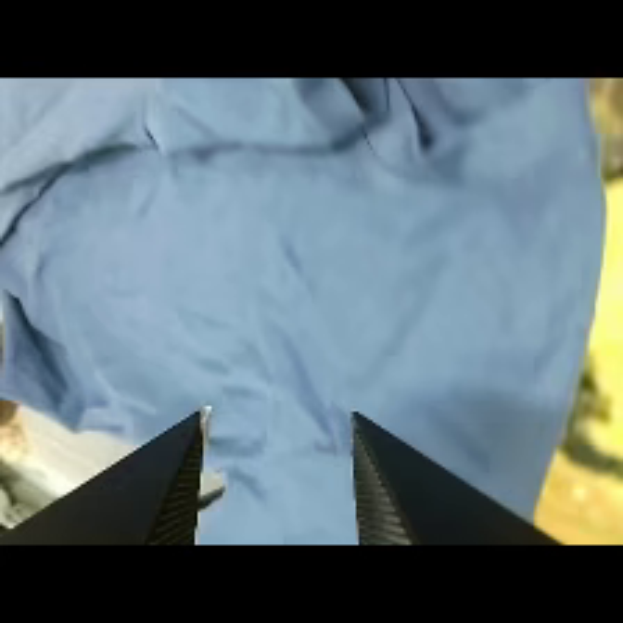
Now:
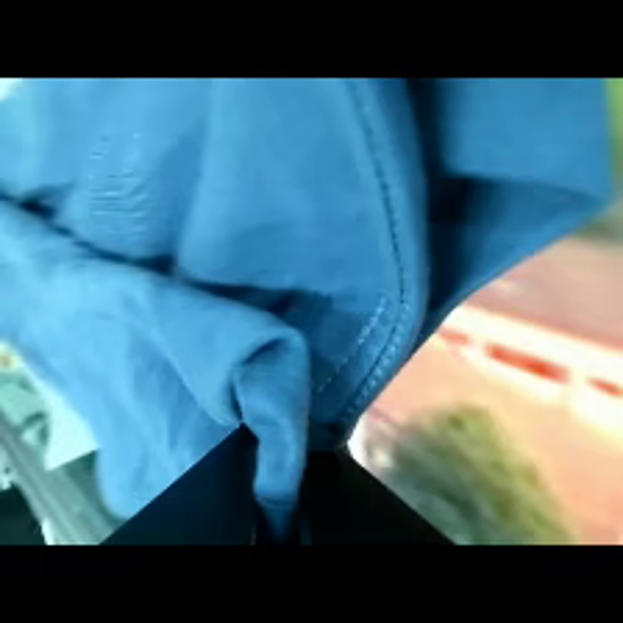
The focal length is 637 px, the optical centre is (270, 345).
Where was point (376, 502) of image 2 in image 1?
on the gripper
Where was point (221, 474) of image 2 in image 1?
on the gripper
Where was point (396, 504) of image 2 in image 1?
on the gripper
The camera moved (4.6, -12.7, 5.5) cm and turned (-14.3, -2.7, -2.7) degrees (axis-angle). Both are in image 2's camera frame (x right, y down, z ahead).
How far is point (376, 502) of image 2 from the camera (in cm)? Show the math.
Match in image 1: it moves with the camera, so can't triangulate
Depth: about 13.9 cm
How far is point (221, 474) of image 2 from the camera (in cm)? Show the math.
Match in image 1: it moves with the camera, so can't triangulate
Depth: about 15.2 cm
